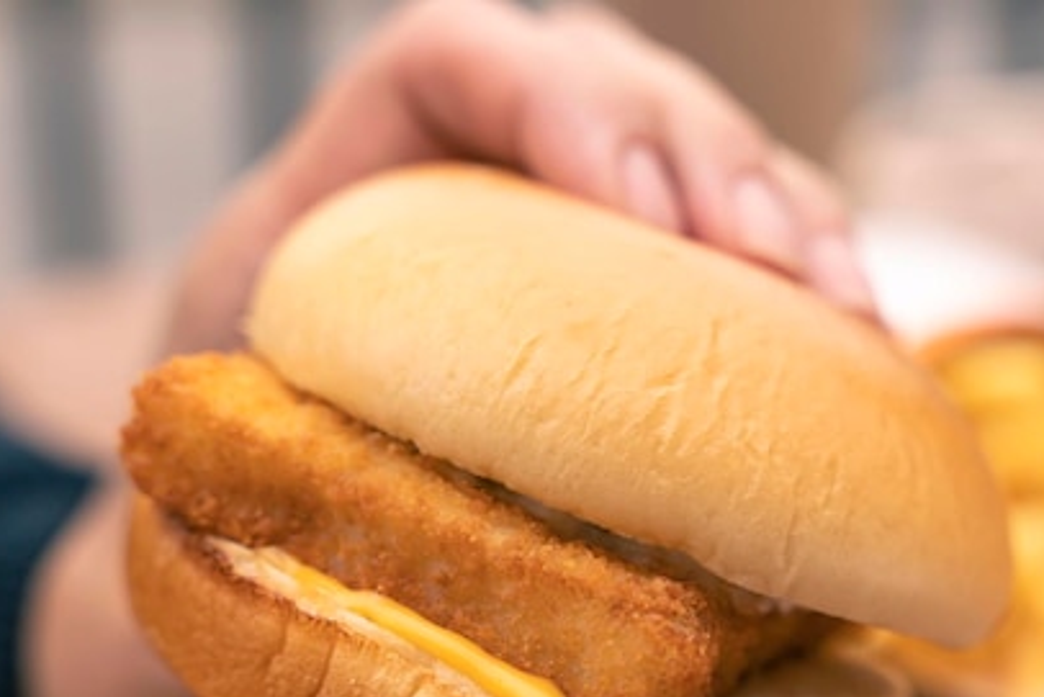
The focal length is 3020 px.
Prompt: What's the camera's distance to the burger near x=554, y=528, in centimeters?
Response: 35.6 centimeters from the camera.

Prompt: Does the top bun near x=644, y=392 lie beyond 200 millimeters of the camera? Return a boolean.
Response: True

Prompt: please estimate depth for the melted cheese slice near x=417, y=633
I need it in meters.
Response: Looks like 0.351 meters.

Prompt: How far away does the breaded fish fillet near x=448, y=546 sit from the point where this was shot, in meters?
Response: It's roughly 0.352 meters from the lens.

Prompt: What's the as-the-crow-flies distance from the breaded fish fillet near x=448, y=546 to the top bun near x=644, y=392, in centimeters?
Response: It comes to 2.9 centimeters.

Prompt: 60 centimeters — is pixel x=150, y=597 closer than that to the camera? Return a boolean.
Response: True

